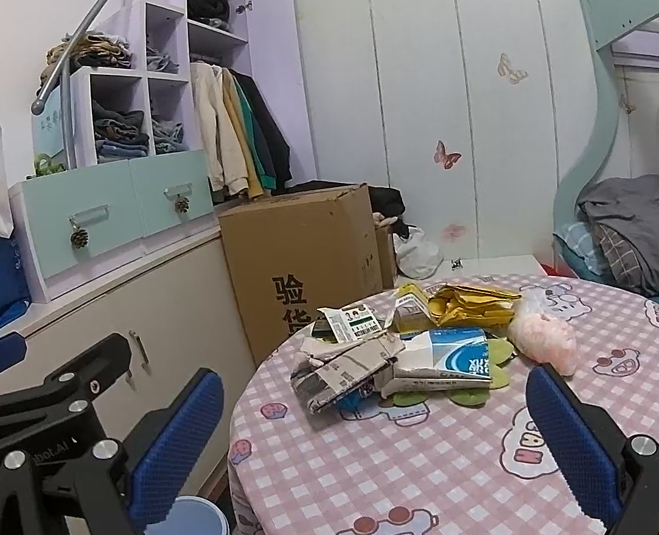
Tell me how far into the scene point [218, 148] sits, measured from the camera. Roughly 127.3 cm.
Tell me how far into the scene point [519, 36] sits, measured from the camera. Roughly 127.8 cm.
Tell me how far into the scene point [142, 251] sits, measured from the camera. Roughly 102.5 cm.
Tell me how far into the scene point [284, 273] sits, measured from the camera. Roughly 117.6 cm.
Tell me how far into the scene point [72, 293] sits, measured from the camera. Roughly 75.2 cm.
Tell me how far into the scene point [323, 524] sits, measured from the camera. Roughly 22.0 cm.
